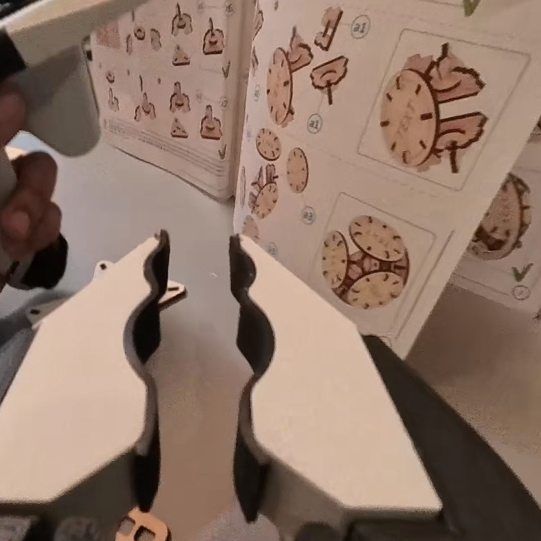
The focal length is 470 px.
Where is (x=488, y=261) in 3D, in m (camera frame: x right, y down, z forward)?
(0.094, -0.004, 0.227)

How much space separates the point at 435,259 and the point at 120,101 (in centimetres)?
27.4

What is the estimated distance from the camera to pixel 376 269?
0.632ft

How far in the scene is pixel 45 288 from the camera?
0.264 metres

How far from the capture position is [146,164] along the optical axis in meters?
0.353

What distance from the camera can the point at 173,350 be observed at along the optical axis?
22.3 centimetres

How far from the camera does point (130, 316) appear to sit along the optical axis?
9.4 centimetres

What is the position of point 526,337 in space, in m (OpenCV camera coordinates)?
(0.103, 0.028, 0.213)

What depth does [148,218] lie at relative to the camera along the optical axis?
30.4cm

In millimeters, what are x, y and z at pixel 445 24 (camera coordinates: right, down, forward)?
(54, -79, 163)

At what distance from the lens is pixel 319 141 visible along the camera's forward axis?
199 mm

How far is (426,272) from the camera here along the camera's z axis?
0.181 meters

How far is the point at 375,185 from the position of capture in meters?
0.187
